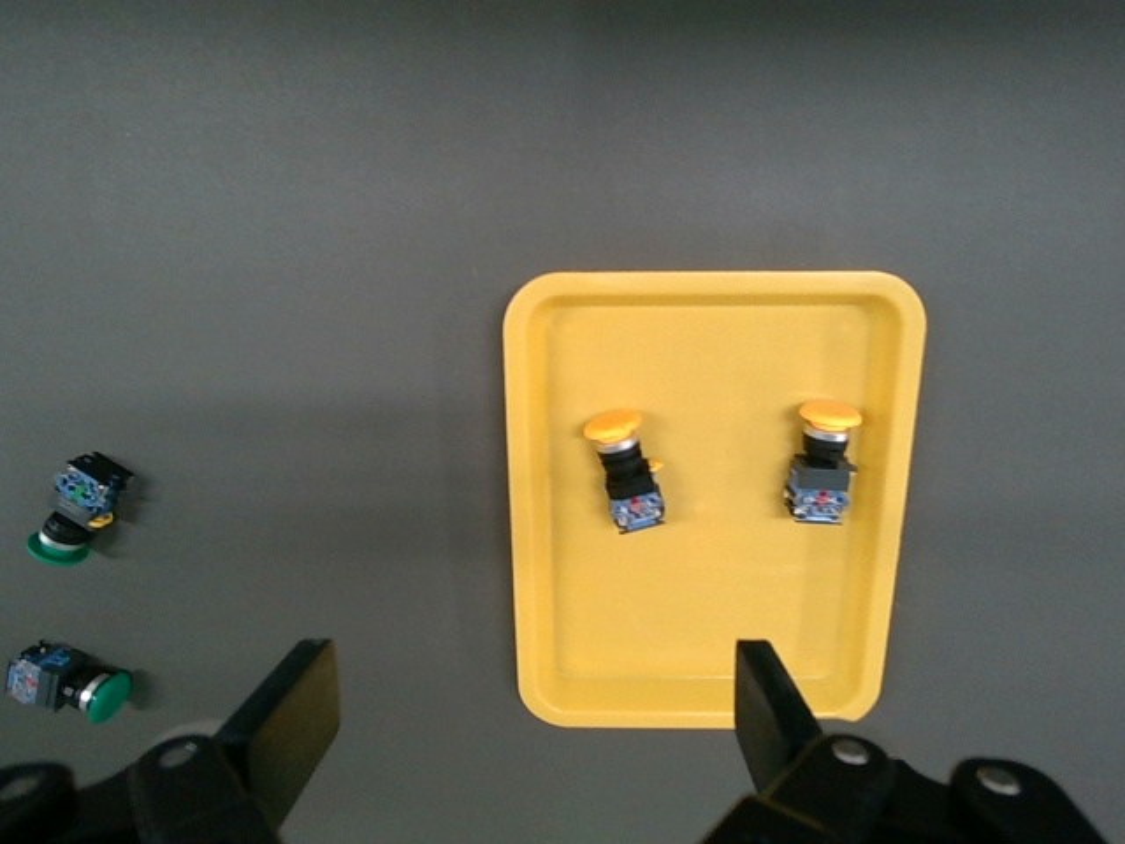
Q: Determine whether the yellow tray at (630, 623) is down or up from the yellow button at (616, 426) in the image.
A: Down
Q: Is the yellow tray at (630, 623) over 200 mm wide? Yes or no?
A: Yes
